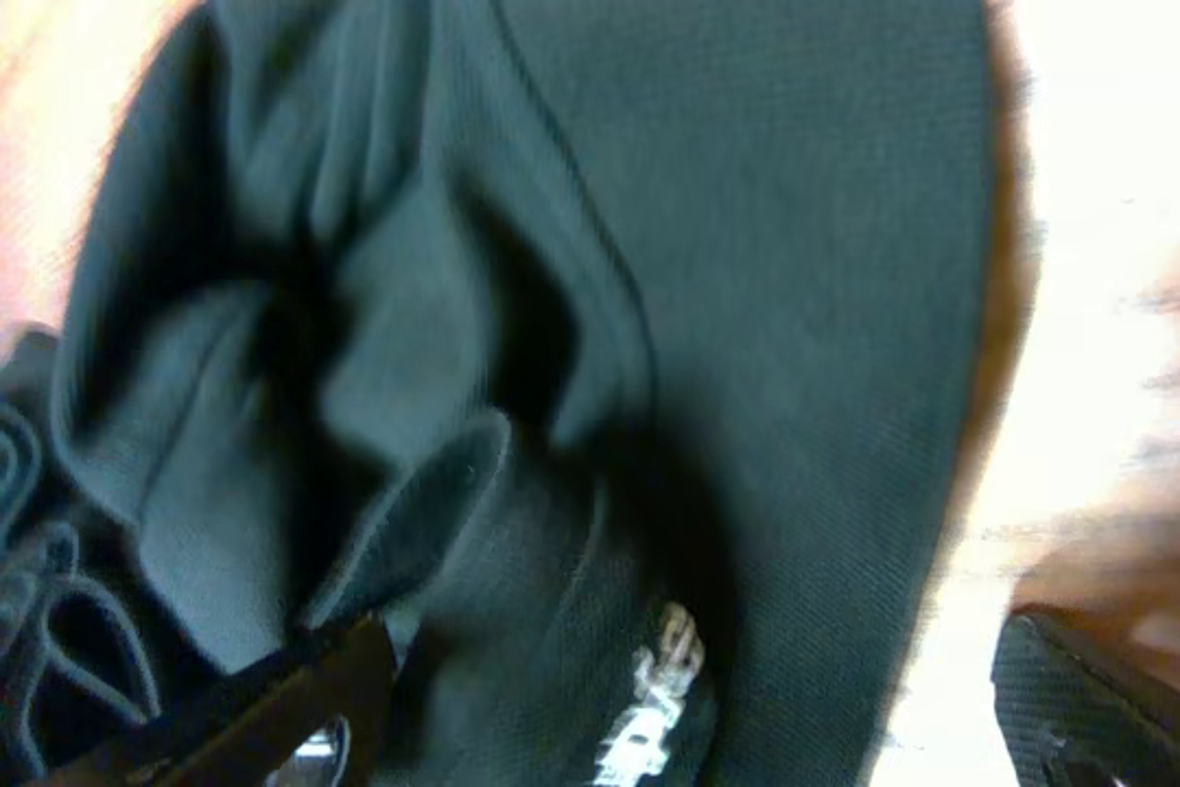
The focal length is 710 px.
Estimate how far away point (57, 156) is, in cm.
25.2
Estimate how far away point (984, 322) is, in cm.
9.6
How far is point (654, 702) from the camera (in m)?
0.096
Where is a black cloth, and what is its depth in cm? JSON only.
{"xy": [516, 350], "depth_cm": 11.5}
